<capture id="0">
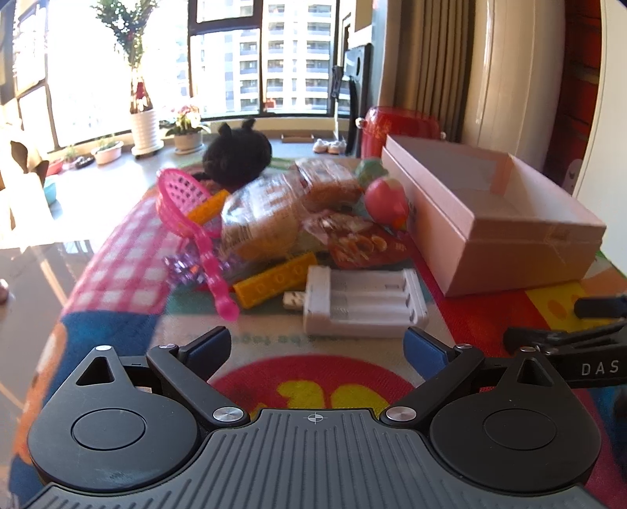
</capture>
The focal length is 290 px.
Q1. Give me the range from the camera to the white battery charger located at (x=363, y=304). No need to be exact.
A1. Seen from the camera, the white battery charger located at (x=363, y=304) lies at a depth of 18 cm.

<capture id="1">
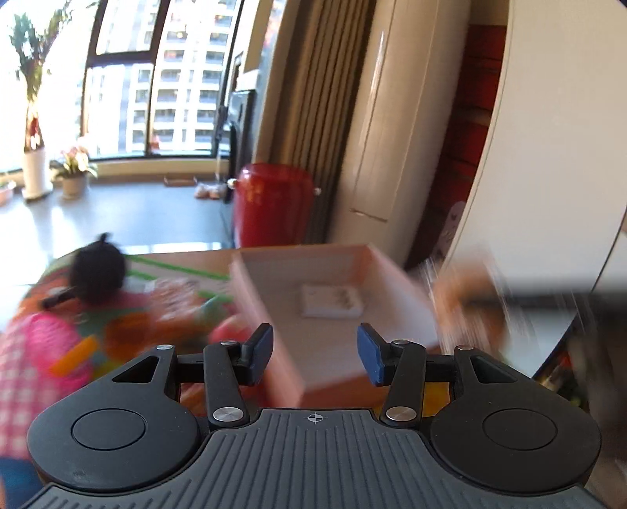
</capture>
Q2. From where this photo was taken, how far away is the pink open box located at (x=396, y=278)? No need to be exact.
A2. Relative to the camera, the pink open box located at (x=396, y=278) sits at a depth of 36 cm.

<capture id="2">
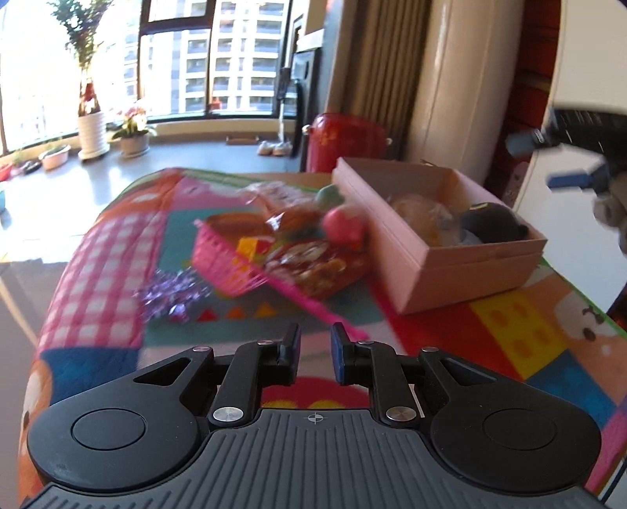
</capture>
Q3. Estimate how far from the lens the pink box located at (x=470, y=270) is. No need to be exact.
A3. Looking through the camera, the pink box located at (x=470, y=270) is about 23 cm away.

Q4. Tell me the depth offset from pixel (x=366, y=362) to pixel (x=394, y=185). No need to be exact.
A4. The depth of pixel (x=394, y=185) minus the depth of pixel (x=366, y=362) comes out to 28 cm.

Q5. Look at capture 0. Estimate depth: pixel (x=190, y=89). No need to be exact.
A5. The range from the camera to pixel (x=190, y=89) is 229 cm.

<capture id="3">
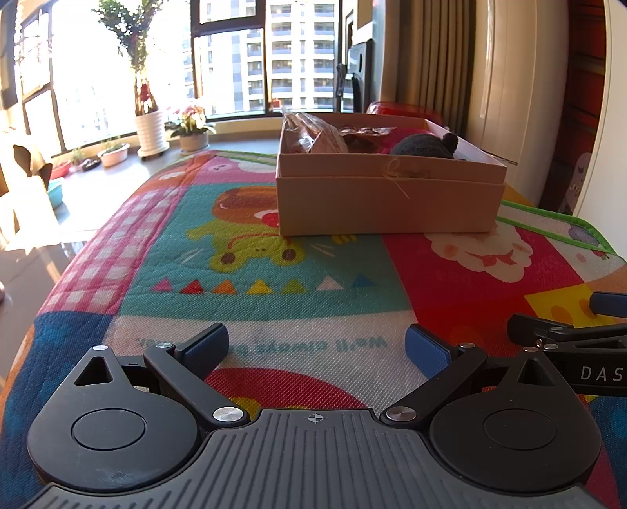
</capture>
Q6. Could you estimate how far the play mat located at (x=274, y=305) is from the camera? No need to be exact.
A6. The camera depth at the play mat located at (x=274, y=305) is 18 cm.

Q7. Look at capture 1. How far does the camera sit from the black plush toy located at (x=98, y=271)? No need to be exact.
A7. Relative to the camera, the black plush toy located at (x=98, y=271) sits at a depth of 26 cm.

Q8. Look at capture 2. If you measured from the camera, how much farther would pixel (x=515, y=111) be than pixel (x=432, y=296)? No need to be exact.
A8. The camera's distance to pixel (x=515, y=111) is greater than its distance to pixel (x=432, y=296) by 61 cm.

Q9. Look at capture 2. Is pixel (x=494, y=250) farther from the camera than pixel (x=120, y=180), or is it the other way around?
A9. Of the pair pixel (x=494, y=250) and pixel (x=120, y=180), the one farther out is pixel (x=120, y=180).

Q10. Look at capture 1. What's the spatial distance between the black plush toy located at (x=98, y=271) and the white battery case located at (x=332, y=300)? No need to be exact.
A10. In the real scene, the black plush toy located at (x=98, y=271) and the white battery case located at (x=332, y=300) are separated by 29 cm, point to point.

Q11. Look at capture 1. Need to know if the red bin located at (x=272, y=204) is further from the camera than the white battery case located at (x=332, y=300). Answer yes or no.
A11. yes

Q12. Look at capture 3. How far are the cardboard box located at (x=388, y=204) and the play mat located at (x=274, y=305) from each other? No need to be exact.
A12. In the real scene, the cardboard box located at (x=388, y=204) and the play mat located at (x=274, y=305) are separated by 12 cm, point to point.

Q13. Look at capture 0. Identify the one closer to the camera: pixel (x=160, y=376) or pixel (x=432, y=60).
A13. Of pixel (x=160, y=376) and pixel (x=432, y=60), the lower depth value goes to pixel (x=160, y=376).

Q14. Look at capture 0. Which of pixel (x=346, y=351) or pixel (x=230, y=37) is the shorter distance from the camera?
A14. In the depth comparison of pixel (x=346, y=351) and pixel (x=230, y=37), the closer one is pixel (x=346, y=351).

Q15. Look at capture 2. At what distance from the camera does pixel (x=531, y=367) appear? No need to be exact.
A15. Looking through the camera, pixel (x=531, y=367) is about 19 cm away.

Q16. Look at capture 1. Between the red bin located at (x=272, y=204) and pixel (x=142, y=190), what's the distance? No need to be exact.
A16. The distance separating the red bin located at (x=272, y=204) and pixel (x=142, y=190) is roughly 179 cm.

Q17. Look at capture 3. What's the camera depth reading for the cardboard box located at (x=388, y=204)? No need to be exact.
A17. The cardboard box located at (x=388, y=204) lies at roughly 22 cm from the camera.

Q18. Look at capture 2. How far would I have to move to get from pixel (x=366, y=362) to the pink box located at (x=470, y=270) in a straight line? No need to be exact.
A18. Straight-line distance, pixel (x=366, y=362) to the pink box located at (x=470, y=270): 19 cm.

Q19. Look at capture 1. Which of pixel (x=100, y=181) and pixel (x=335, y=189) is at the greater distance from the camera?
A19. Given pixel (x=100, y=181) and pixel (x=335, y=189), the farther one from the lens is pixel (x=100, y=181).

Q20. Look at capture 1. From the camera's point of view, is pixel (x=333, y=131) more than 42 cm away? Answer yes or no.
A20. yes

